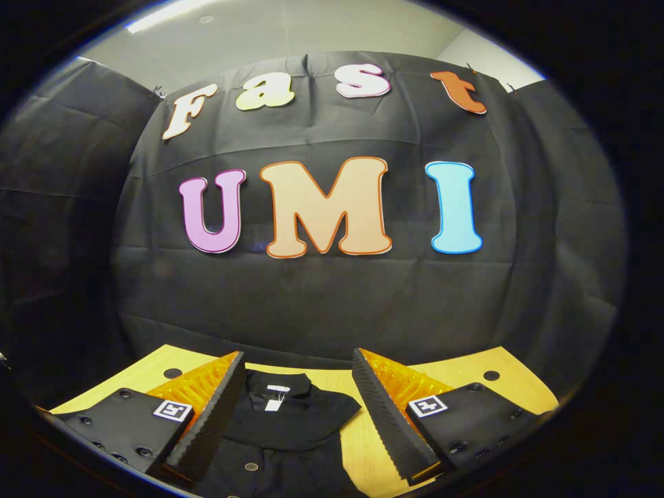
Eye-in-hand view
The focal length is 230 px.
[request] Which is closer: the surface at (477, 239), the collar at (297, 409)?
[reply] The collar at (297, 409).
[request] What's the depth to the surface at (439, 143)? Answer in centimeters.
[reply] 59 centimeters.
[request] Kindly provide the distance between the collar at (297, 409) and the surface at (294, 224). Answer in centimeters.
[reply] 53 centimeters.
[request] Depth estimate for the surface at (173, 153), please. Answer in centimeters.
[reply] 66 centimeters.
